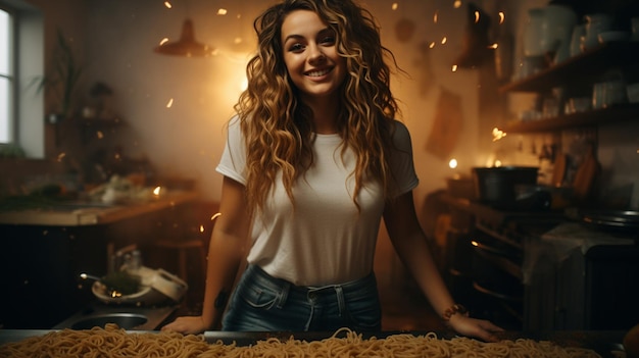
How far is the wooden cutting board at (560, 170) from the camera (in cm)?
202.5
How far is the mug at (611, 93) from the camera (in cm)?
159.9
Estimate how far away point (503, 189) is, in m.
1.661
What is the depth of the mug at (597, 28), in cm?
158.8
